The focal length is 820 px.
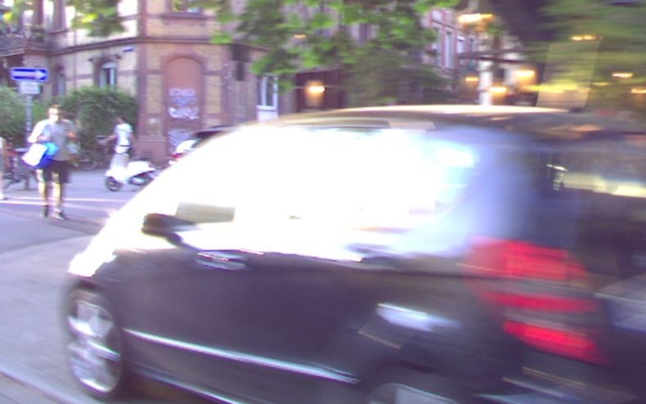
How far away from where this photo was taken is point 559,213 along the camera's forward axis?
4197mm

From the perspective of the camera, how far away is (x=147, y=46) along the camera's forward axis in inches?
1177

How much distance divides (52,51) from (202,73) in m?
8.85

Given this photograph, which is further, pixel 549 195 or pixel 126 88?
pixel 126 88

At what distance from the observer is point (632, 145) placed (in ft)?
10.1

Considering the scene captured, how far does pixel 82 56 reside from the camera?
33.3 metres

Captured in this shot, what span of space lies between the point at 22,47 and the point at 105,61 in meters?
6.17

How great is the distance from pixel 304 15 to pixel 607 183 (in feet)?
41.2

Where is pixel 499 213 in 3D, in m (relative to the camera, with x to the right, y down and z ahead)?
(0.99, 0.06, 4.50)

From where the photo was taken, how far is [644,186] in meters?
3.09

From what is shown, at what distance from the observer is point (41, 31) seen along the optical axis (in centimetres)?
3566

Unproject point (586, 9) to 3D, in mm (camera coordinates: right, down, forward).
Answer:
(2746, -1934, 8076)

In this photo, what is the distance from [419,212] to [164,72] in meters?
26.2

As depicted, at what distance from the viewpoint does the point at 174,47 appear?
29983 mm

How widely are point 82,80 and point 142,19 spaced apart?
4.86m

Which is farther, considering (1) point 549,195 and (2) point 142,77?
(2) point 142,77

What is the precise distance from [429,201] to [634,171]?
6.60 ft

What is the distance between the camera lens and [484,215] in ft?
15.1

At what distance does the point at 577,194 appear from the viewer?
4051 mm

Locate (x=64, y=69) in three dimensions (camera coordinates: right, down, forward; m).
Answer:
(-10.31, -5.27, 35.01)
